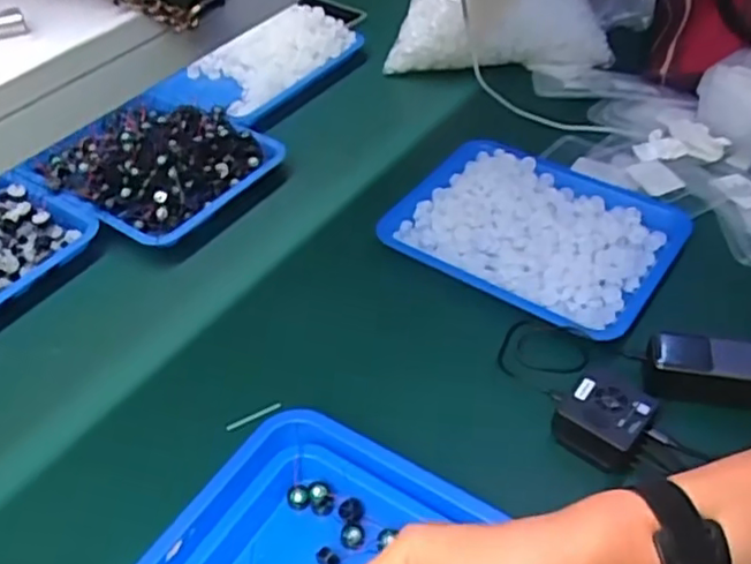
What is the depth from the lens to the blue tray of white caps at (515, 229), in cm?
87.9
